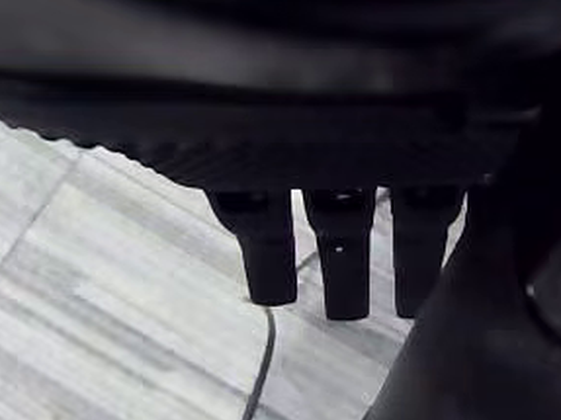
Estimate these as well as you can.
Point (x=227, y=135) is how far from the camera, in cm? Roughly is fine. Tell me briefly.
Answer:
Measured from the camera, point (x=227, y=135) is 8cm away.
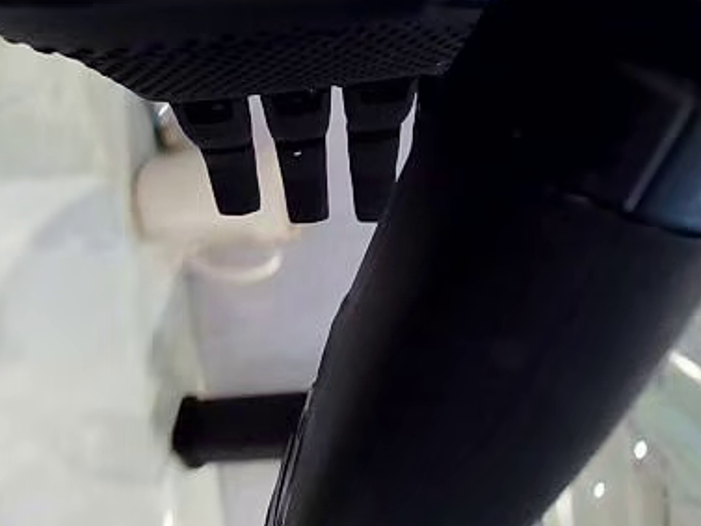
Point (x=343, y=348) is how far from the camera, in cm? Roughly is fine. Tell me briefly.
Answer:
Measured from the camera, point (x=343, y=348) is 8cm away.
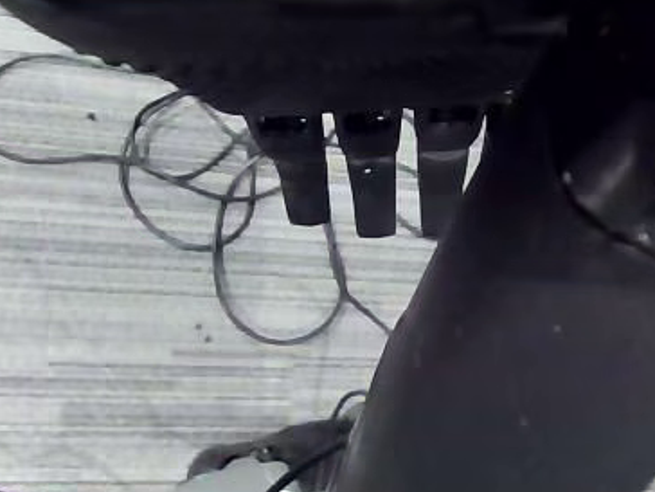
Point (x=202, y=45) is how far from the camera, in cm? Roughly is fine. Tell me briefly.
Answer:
Measured from the camera, point (x=202, y=45) is 6cm away.
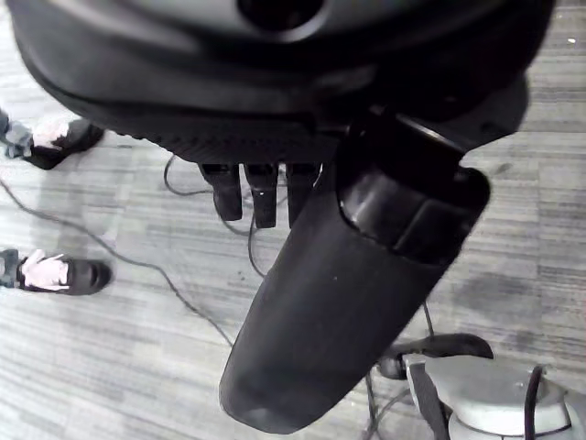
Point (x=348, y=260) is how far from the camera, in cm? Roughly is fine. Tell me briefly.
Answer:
Measured from the camera, point (x=348, y=260) is 6cm away.
